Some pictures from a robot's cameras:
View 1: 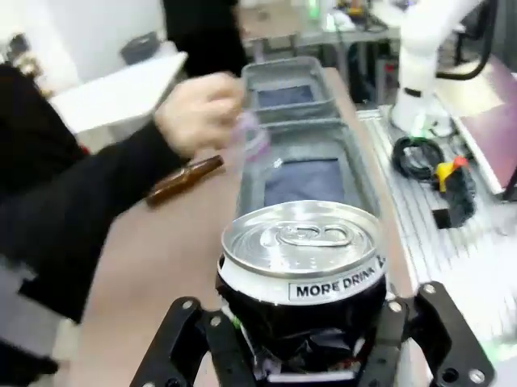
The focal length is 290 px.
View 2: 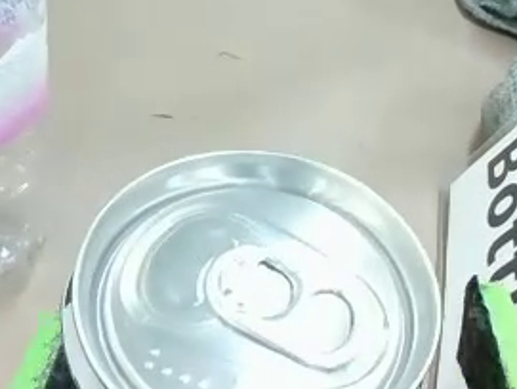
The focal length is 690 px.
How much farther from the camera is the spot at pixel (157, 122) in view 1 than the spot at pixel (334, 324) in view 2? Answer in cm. 24.6 cm
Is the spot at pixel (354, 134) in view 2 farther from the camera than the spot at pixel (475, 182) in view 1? No
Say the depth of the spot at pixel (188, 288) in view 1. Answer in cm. 48.0 cm
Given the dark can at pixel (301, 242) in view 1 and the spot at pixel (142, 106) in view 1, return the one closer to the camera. The dark can at pixel (301, 242) in view 1
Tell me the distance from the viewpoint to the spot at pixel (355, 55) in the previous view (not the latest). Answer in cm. 193.1 cm
